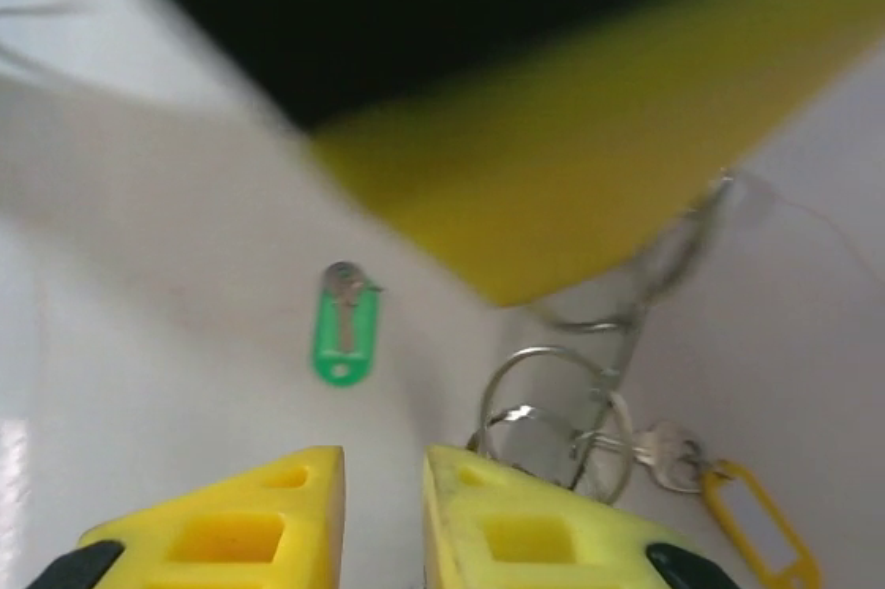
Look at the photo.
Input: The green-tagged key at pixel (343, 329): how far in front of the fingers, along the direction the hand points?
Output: 133 millimetres
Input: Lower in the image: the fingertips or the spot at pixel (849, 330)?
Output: The fingertips
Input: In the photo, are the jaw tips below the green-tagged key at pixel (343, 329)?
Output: Yes
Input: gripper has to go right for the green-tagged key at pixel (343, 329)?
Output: No
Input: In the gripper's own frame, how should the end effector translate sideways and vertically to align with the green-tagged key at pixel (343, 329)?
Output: Left: 15 millimetres and down: 61 millimetres
